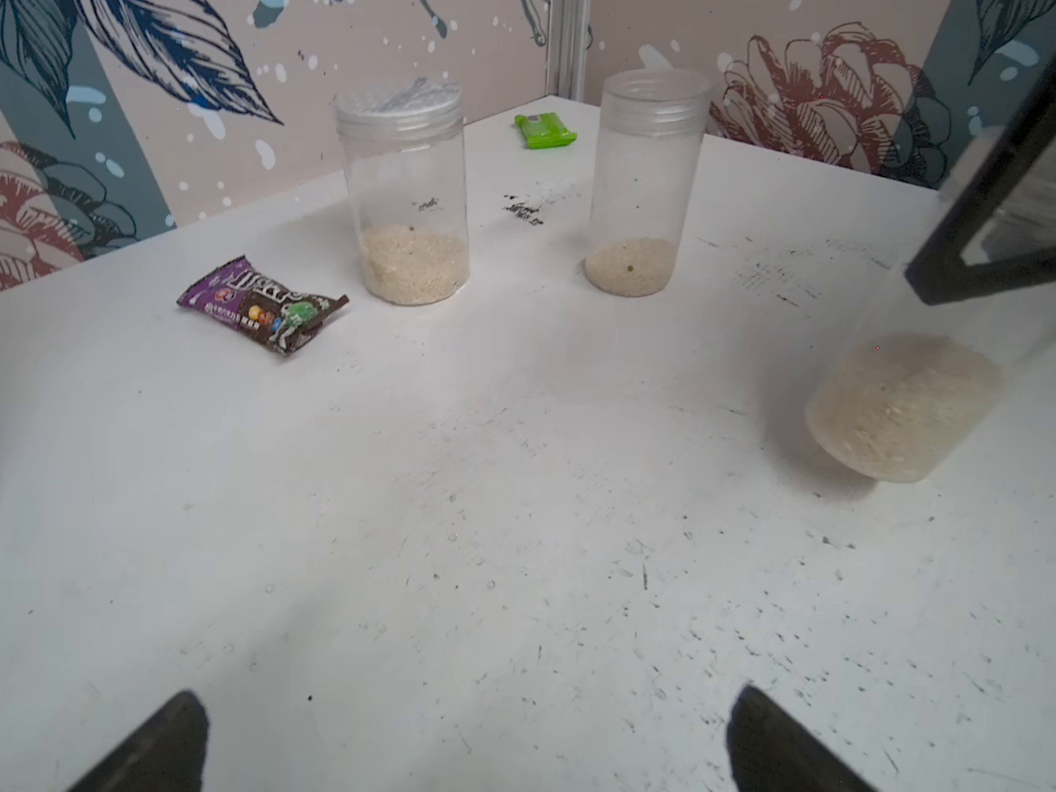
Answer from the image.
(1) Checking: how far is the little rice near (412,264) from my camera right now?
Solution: approx. 369 mm
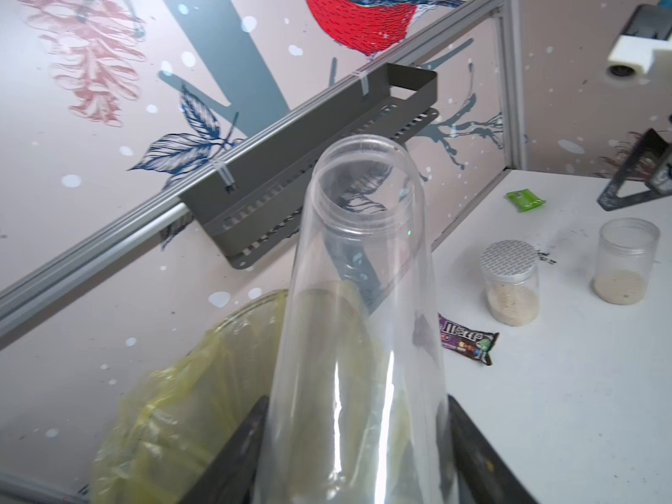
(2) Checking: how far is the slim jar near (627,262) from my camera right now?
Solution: approx. 410 mm
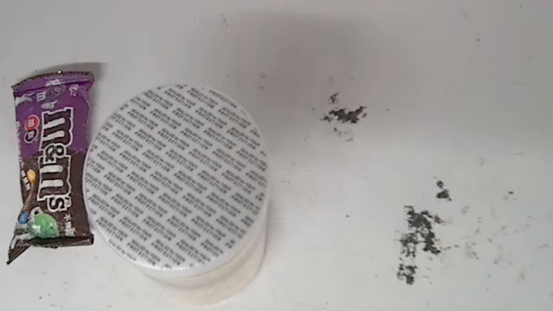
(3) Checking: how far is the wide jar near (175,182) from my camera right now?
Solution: approx. 228 mm
